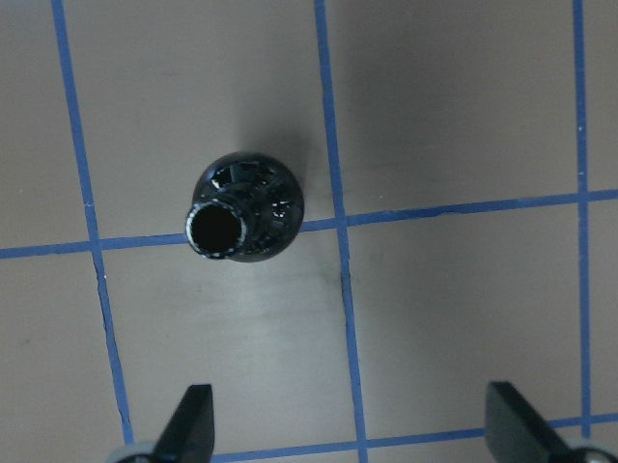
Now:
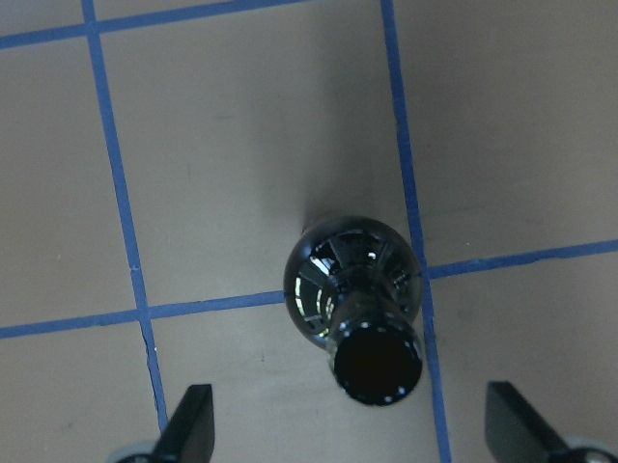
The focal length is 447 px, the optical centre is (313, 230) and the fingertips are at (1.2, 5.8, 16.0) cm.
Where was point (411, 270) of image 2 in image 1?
[297, 200]
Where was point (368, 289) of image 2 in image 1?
[243, 199]
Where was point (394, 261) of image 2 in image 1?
[280, 190]
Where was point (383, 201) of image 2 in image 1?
[309, 155]
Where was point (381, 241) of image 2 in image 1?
[274, 174]
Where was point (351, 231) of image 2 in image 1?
[251, 162]
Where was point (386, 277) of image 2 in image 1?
[271, 197]
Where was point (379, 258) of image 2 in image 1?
[267, 185]
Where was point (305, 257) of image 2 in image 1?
[208, 179]
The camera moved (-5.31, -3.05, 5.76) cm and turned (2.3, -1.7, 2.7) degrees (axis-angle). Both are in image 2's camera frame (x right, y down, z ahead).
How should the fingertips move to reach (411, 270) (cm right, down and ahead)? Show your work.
In image 1: (297, 200)
Lens distortion: small
Corrected for the turn = (297, 200) rotated by (-2.3, 1.7, -2.7) degrees = (309, 218)
Parallax in x = 309 - 411 = -102 px
Pixels from centre = 309 - 313 = -4 px
Depth = (focal length * move right - pixels from centre * move ahead) / parallax = (447 * (-5.31) - (-4) * 5.76) / (-102) = (-2373.57 - (-23.04)) / (-102) = -2350.53 / (-102) = 23.0 cm
Right of the camera = (x - centre x) * depth / focal length = (411 - 313) * 23.0 / 447 = 5.0 cm
Down from the camera = (y - centre y) * depth / focal length = (270 - 230) * 23.0 / 447 = 2.1 cm
From the fingertips = (right, down, depth) - fingertips = (5.0, 2.1, 23.0) - (1.2, 5.8, 16.0) = (3.8, -3.7, 7.0) cm
Between the fingers? no
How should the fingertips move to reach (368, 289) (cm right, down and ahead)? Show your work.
In image 1: (243, 199)
Lens distortion: small
Corrected for the turn = (243, 199) rotated by (-2.3, 1.7, -2.7) degrees = (256, 220)
Parallax in x = 256 - 368 = -112 px
Pixels from centre = 256 - 313 = -57 px
Depth = (focal length * move right - pixels from centre * move ahead) / parallax = (447 * (-5.31) - (-57) * 5.76) / (-112) = (-2373.57 - (-328.32)) / (-112) = -2045.25 / (-112) = 18.3 cm
Right of the camera = (x - centre x) * depth / focal length = (368 - 313) * 18.3 / 447 = 2.3 cm
Down from the camera = (y - centre y) * depth / focal length = (289 - 230) * 18.3 / 447 = 2.4 cm
From the fingertips = (right, down, depth) - fingertips = (2.3, 2.4, 18.3) - (1.2, 5.8, 16.0) = (1.1, -3.4, 2.3) cm
Between the fingers? no
